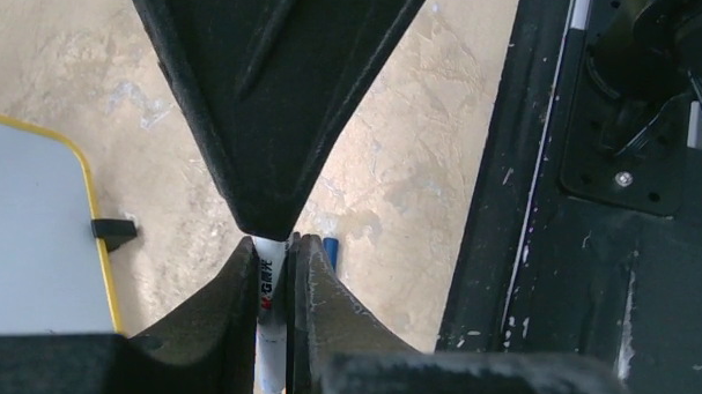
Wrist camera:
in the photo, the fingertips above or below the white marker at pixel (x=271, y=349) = above
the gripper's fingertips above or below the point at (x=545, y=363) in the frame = above
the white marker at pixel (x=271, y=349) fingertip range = 3.0 centimetres
